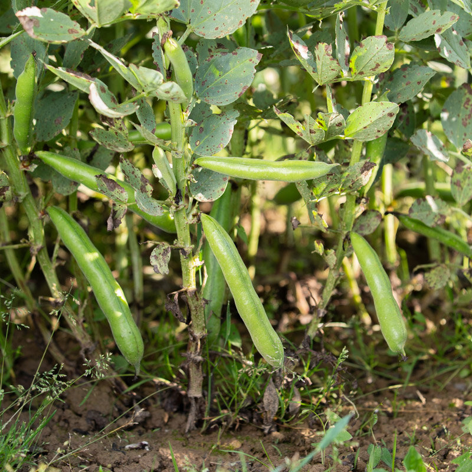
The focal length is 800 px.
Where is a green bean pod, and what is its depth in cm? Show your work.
Position in the image: (101, 285)
Endpoints: (56, 206), (138, 373)
Span in pixels = √((138 - 56)² + (373 - 206)²) = 186 px
Physical span ≈ 17.1 cm
Depth = focal length × physical span / span in pixels = 800 × 17.1 / 186 = 73.5 cm
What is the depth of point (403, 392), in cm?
87.5
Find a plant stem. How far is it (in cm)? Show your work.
Position in the image: (187, 269)
Endpoints: (176, 104), (192, 428)
Span in pixels = √((192 - 176)² + (428 - 104)²) = 324 px
Physical span ≈ 29.3 cm
Depth = focal length × physical span / span in pixels = 800 × 29.3 / 324 = 72.3 cm
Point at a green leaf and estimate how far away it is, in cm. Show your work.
Position in the image: (49, 25)
Endpoints: (16, 15), (84, 35)
Span in pixels = √((84 - 16)² + (35 - 15)²) = 71 px
Physical span ≈ 5.4 cm
Depth = focal length × physical span / span in pixels = 800 × 5.4 / 71 = 60.8 cm
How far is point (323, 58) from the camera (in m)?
0.663
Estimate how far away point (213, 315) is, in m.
0.788
